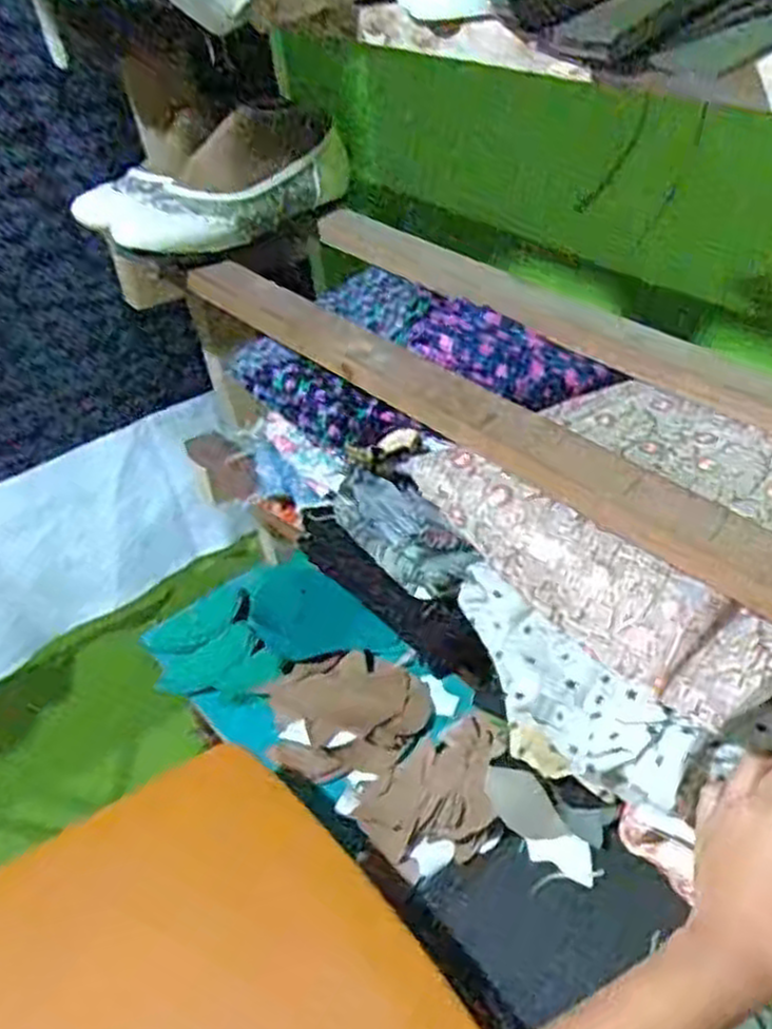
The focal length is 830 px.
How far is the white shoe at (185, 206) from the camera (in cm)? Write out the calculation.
Edge pixels: (113, 242), (338, 131)
Physical size parallel to the image plane: about 22.4 cm
Size in the image = sqrt((338 - 113)^2 + (242 - 131)^2) = 251 px
Depth = focal length * physical size / size in the image = 830 * 22.4 / 251 = 74.1 cm
